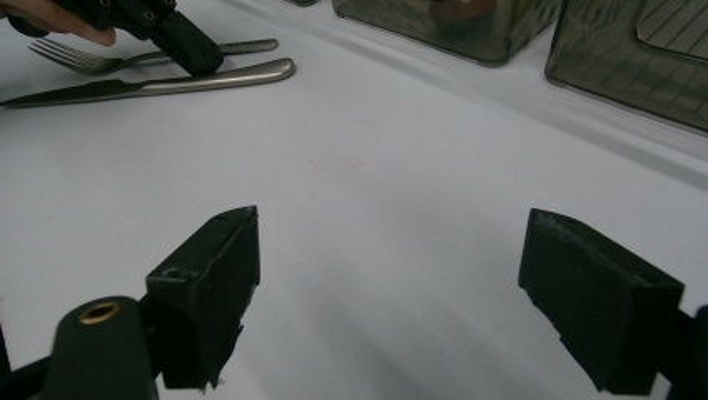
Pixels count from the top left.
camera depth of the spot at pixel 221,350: 7.2 cm.
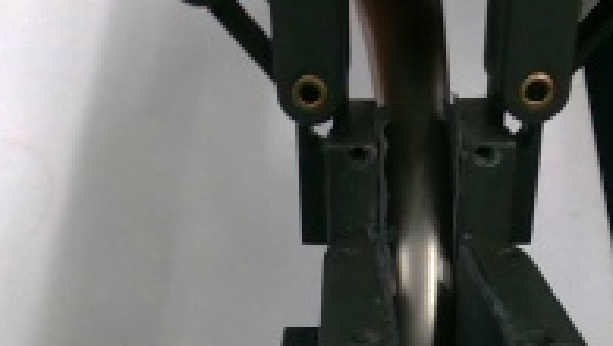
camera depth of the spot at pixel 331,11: 9.3 cm.
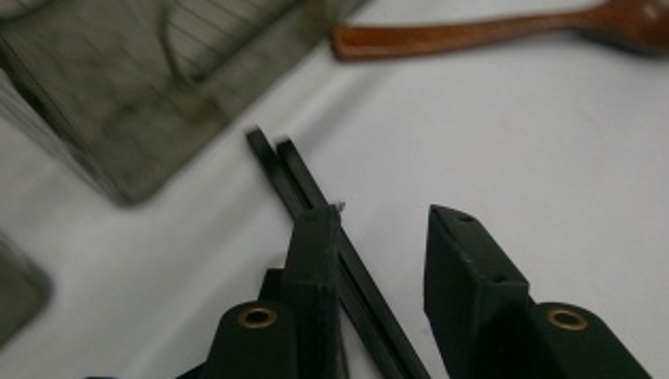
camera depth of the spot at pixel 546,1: 22.2 cm.
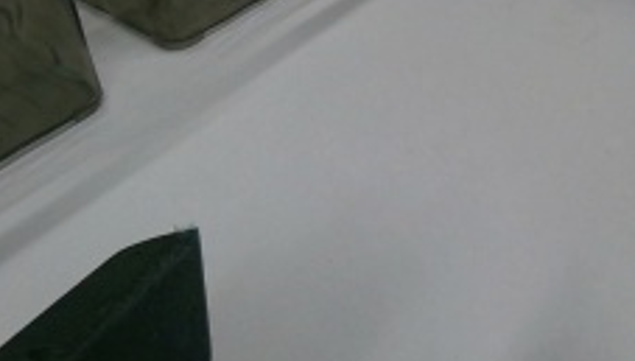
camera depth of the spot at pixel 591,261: 16.8 cm.
